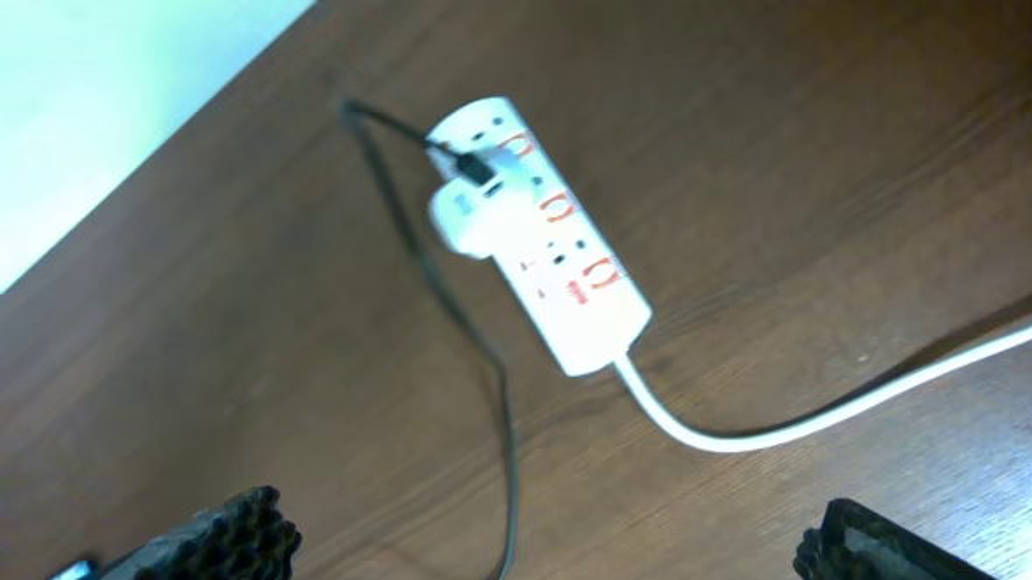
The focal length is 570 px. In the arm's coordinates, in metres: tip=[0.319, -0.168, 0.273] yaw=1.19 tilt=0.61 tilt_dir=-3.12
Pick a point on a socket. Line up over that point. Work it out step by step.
Socket: pixel (573, 288)
Where the gripper would land: (673, 422)
Offset right in the image ≈ -0.061 m
Offset up in the image ≈ 0.087 m
Image right, in the arm's axes = (cos(yaw), sin(yaw)) = (cos(1.19), sin(1.19)) = (0.372, 0.928)
Image up, in the arm's axes = (-sin(yaw), cos(yaw)) = (-0.928, 0.372)
Move = offset right · image right + offset up · image up = -0.061 · (0.372, 0.928) + 0.087 · (-0.928, 0.372) = (-0.103, -0.024) m
New position = tip + move = (0.319, -0.168) + (-0.103, -0.024) = (0.216, -0.192) m
Length of the move = √((-0.103)² + (-0.024)²) = 0.106 m
Lined up before moving (within 0.02 m)? 0.106 ≥ 0.02, so no
